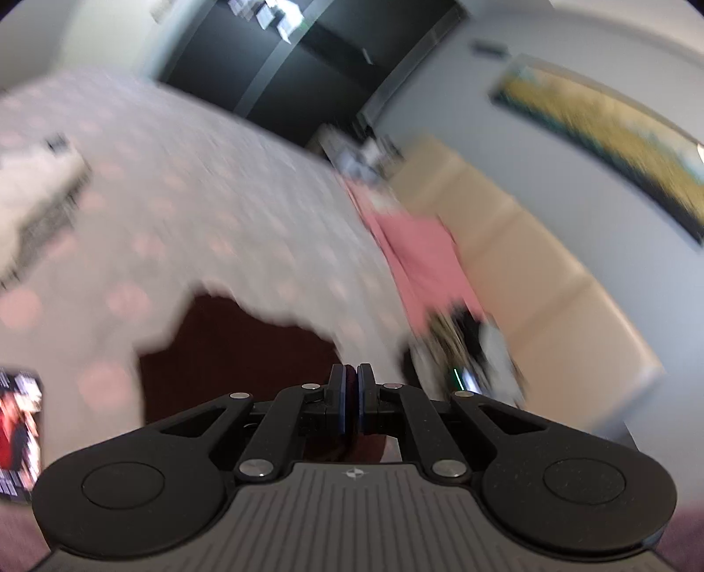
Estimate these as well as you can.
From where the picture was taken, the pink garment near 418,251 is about 119 centimeters away.
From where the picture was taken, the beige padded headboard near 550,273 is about 110 centimeters away.
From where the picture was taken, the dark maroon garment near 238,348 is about 47 centimeters away.
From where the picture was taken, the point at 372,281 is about 93 centimeters away.
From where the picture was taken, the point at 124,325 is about 36 centimeters away.
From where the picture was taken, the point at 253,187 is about 85 centimeters away.
